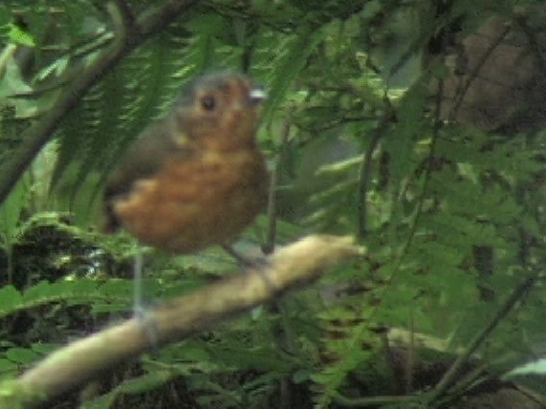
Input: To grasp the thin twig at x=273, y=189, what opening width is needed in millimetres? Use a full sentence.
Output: The thin twig at x=273, y=189 has a width of 3 mm.
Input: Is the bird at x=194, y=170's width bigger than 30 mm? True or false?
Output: true
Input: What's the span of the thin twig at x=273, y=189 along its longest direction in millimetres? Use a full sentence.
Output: The object referred to as the thin twig at x=273, y=189 is roughly 68 mm long.
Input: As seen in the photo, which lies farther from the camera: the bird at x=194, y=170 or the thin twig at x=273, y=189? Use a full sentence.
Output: From the camera's viewpoint, the farther of the bird at x=194, y=170 and the thin twig at x=273, y=189 is the thin twig.
